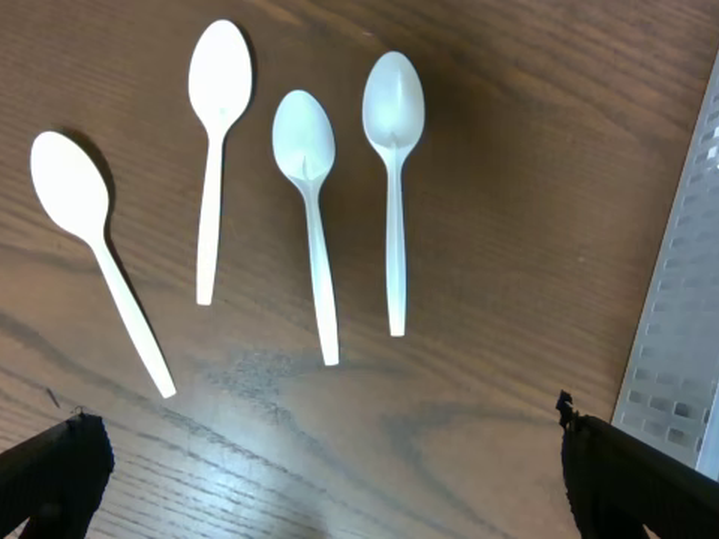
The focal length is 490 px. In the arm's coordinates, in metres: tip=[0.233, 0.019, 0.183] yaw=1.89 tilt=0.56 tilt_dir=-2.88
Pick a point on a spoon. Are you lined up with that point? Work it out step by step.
Spoon: pixel (68, 180)
Going straight down, the gripper lands at: (315, 359)
Error right in the image ≈ -0.146 m
Error up in the image ≈ 0.103 m
Image right, in the arm's axes = (cos(yaw), sin(yaw)) = (cos(1.89), sin(1.89)) = (-0.314, 0.949)
Image up, in the arm's axes = (-sin(yaw), cos(yaw)) = (-0.949, -0.314)
Move = error right · image right + error up · image up = -0.146 · (-0.314, 0.949) + 0.103 · (-0.949, -0.314) = (-0.052, -0.171) m
Target = tip + move = (0.233, 0.019) + (-0.052, -0.171) = (0.181, -0.152) m
Distance to move = √((-0.052)² + (-0.171)²) = 0.179 m
Lined up (within 0.02 m)? 0.179 ≥ 0.02, so no
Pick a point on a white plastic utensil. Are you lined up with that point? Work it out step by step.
White plastic utensil: pixel (394, 113)
Going straight down, the gripper lands at: (315, 359)
Error right in the image ≈ 0.045 m
Error up in the image ≈ 0.147 m
Image right, in the arm's axes = (cos(yaw), sin(yaw)) = (cos(1.89), sin(1.89)) = (-0.314, 0.949)
Image up, in the arm's axes = (-sin(yaw), cos(yaw)) = (-0.949, -0.314)
Move = error right · image right + error up · image up = 0.045 · (-0.314, 0.949) + 0.147 · (-0.949, -0.314) = (-0.154, -0.003) m
Target = tip + move = (0.233, 0.019) + (-0.154, -0.003) = (0.079, 0.016) m
Distance to move = √((-0.154)² + (-0.003)²) = 0.154 m
Lined up (within 0.02 m)? 0.154 ≥ 0.02, so no
